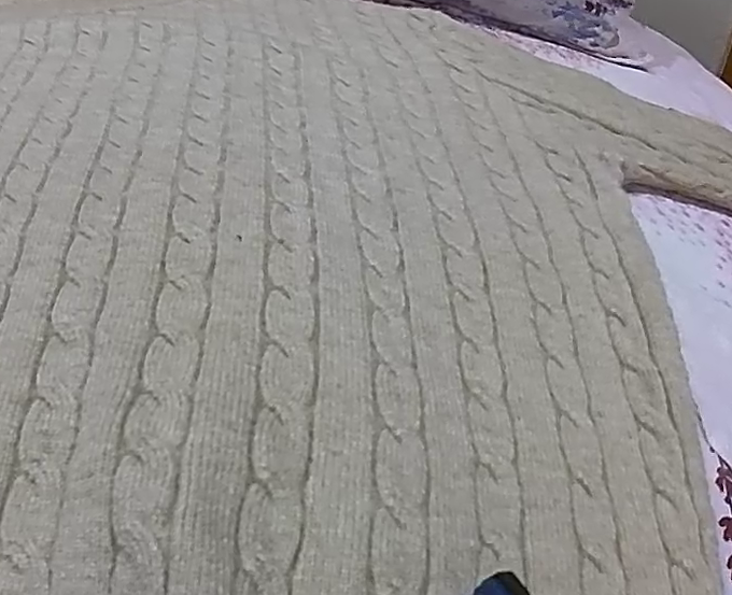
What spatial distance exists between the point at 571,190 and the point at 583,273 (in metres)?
0.048

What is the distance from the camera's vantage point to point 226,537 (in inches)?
4.18

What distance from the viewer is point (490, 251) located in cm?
18.8

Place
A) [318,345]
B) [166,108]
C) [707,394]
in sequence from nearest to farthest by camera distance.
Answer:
[318,345]
[707,394]
[166,108]

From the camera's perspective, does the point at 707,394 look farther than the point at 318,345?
Yes

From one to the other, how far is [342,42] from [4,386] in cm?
22.5

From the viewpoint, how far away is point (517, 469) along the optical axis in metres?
0.134

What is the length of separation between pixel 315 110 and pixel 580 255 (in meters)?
0.102

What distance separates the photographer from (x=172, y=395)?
0.125m

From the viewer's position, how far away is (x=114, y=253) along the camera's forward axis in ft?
0.501

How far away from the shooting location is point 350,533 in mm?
113

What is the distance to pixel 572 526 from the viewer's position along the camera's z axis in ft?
0.415

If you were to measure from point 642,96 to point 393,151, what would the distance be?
0.935 feet

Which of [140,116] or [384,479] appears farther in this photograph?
[140,116]

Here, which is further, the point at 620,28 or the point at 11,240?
the point at 620,28

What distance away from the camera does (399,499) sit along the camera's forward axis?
12.1 centimetres

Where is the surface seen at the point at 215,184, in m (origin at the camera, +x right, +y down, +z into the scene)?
(-0.041, -0.032, 0.182)

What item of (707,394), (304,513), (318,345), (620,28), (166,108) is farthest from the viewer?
(620,28)

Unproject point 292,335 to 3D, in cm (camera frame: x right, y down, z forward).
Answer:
(-1.6, 0.8, 14.6)

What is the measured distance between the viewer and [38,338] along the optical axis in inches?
5.02

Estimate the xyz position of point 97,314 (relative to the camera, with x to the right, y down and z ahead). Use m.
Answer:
(-0.058, 0.003, 0.136)

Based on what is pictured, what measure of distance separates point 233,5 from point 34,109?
5.66 inches

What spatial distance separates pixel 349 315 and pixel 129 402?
0.056 metres
